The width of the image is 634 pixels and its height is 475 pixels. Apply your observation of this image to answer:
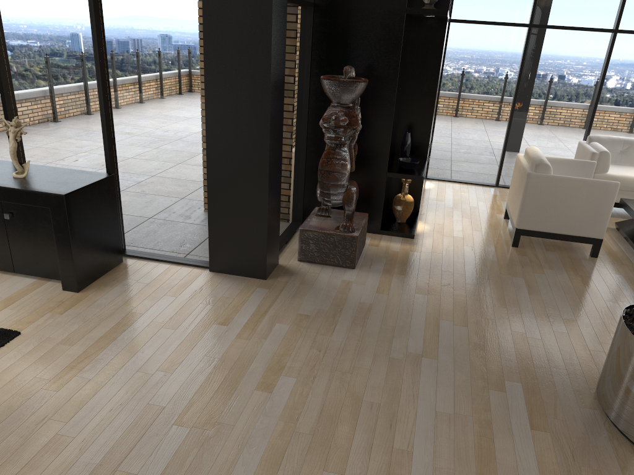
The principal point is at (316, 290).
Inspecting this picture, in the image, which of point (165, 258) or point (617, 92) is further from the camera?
point (617, 92)

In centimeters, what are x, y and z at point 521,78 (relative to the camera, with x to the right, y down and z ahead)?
(260, -270, 698)

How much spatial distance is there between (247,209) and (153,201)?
85cm

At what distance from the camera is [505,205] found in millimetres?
6790

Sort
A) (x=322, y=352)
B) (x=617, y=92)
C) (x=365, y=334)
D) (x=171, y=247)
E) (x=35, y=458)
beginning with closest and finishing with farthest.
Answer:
(x=35, y=458), (x=322, y=352), (x=365, y=334), (x=171, y=247), (x=617, y=92)

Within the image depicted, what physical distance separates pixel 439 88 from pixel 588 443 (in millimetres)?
5604

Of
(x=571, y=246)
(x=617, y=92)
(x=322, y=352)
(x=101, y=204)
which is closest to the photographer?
(x=322, y=352)

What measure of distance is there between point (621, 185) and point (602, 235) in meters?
1.60

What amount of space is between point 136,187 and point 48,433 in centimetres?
234

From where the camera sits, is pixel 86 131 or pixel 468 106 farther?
pixel 468 106

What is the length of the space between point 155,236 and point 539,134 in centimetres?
532

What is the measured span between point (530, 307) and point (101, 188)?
11.1 feet

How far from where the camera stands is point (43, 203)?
374 centimetres

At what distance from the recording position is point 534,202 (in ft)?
17.1

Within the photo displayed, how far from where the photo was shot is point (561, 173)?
5937 mm

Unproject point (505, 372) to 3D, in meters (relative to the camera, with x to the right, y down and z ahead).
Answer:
(1.17, 0.51, 3.40)

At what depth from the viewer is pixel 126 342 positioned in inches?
136

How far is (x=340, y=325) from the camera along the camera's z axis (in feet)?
12.5

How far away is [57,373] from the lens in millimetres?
3101

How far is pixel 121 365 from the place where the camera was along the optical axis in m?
3.22

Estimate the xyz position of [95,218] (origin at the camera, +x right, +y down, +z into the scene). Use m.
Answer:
(-1.65, -0.53, 4.06)

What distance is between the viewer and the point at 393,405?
3.03 m
